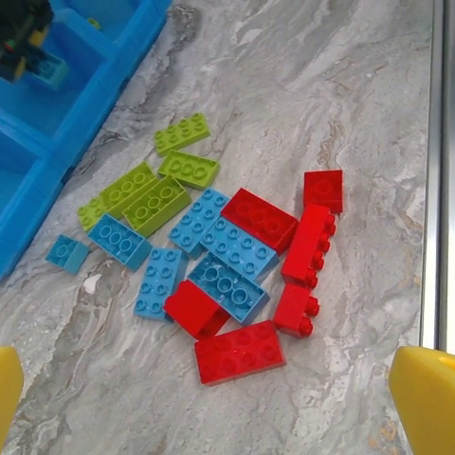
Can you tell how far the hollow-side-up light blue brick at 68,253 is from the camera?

38.1 cm or so.

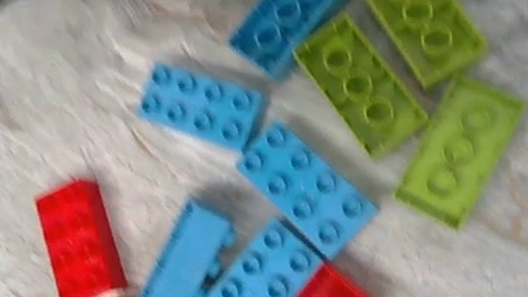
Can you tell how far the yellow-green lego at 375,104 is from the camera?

28.0 cm or so.

